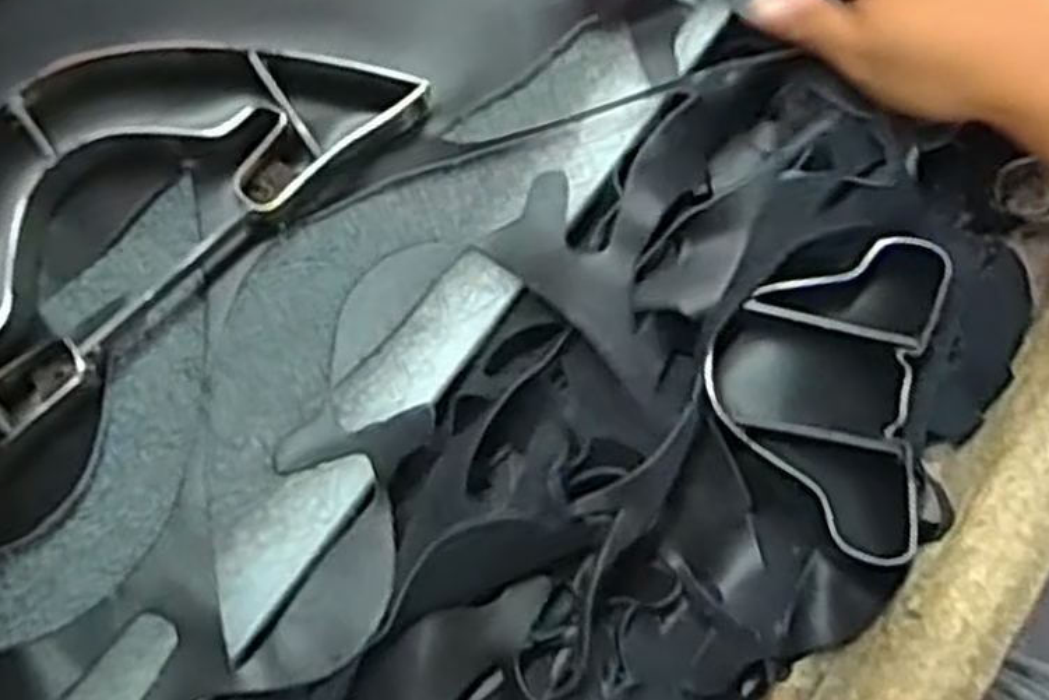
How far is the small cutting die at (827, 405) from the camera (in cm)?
45.6
